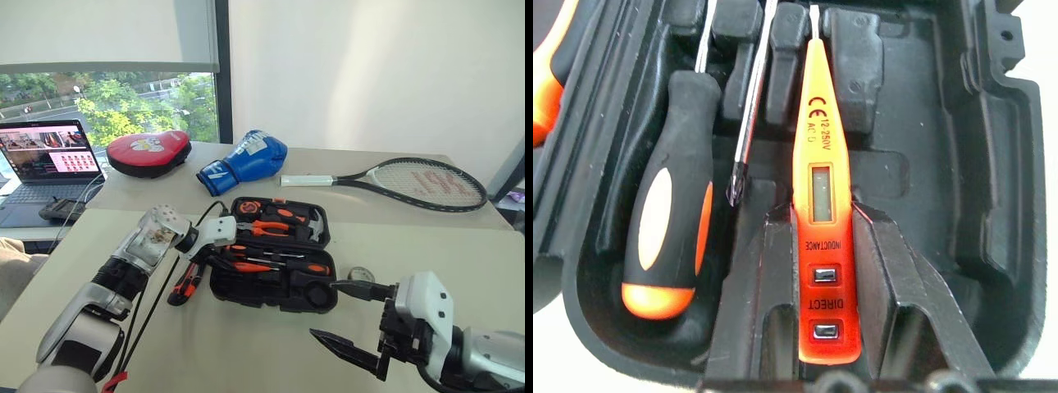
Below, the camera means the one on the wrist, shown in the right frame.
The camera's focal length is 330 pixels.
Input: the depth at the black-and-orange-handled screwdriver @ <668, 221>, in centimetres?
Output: Its depth is about 9.4 cm.
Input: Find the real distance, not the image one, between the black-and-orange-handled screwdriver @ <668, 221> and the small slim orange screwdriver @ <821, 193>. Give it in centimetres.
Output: They're about 4.5 cm apart.
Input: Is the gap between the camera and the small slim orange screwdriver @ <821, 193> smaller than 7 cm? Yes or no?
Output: no
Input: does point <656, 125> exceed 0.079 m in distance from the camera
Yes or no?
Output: yes
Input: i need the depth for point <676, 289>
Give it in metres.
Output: It's 0.092 m away.
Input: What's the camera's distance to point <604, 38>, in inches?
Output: It's about 4.1 in away.
